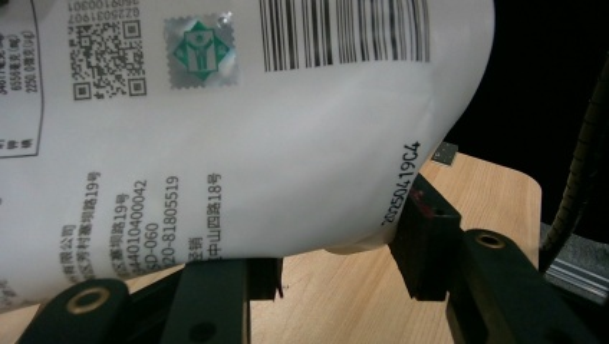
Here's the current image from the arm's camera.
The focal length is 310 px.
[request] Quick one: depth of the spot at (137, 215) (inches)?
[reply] That's 2.4 in.
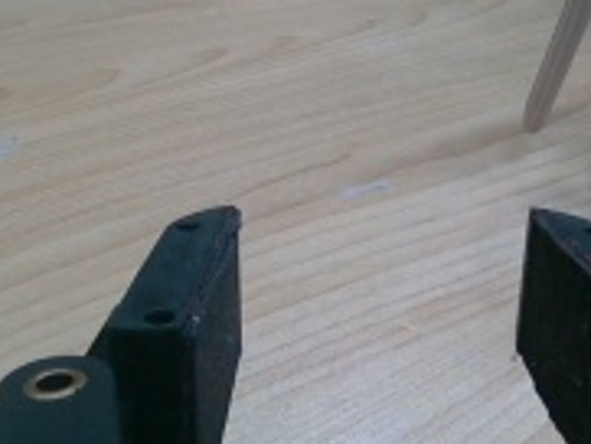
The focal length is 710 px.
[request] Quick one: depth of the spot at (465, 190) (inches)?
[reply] That's 9.5 in.
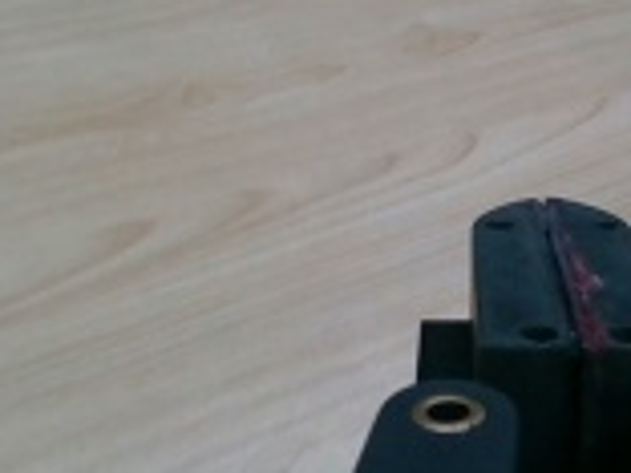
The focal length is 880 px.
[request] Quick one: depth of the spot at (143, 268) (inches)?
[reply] That's 10.0 in.
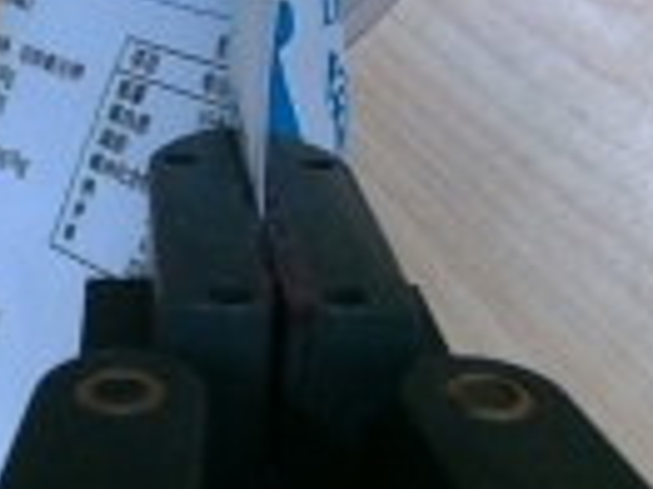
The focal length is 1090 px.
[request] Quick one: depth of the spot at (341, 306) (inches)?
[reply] That's 3.2 in.
